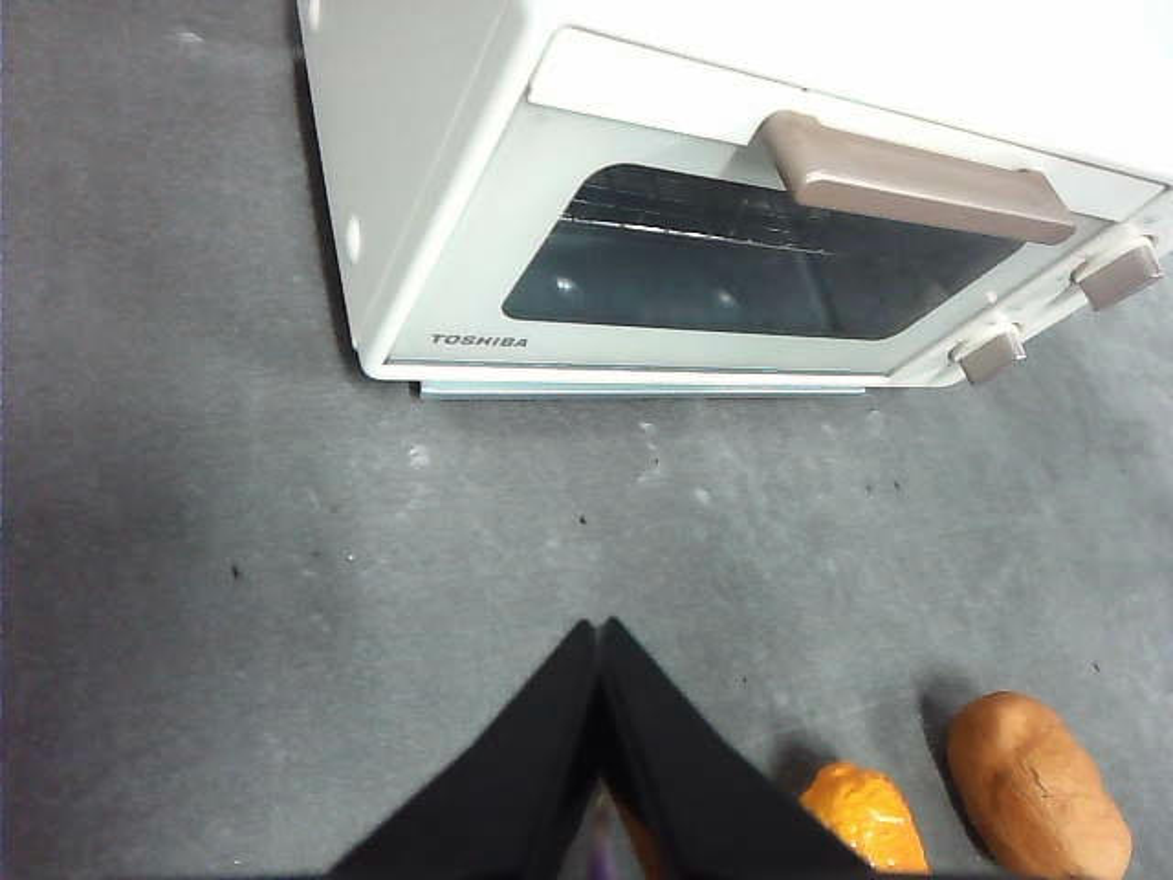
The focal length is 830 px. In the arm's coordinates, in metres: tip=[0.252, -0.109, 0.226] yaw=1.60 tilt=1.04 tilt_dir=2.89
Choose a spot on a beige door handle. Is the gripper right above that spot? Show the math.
Beige door handle: pixel (833, 169)
Going straight down, the gripper lands at: (335, 860)
Gap right in the image ≈ 0.075 m
Gap up in the image ≈ 0.156 m
Image right, in the arm's axes = (cos(yaw), sin(yaw)) = (cos(1.60), sin(1.60)) = (-0.029, 1.000)
Image up, in the arm's axes = (-sin(yaw), cos(yaw)) = (-1.000, -0.029)
Move = gap right × image right + gap up × image up = 0.075 × (-0.029, 1.000) + 0.156 × (-1.000, -0.029) = (-0.158, 0.070) m
Goal = tip + move = (0.252, -0.109) + (-0.158, 0.070) = (0.094, -0.039) m
Length of the move = √((-0.158)² + 0.070²) = 0.173 m
Lined up (within 0.02 m)? 0.173 ≥ 0.02, so no
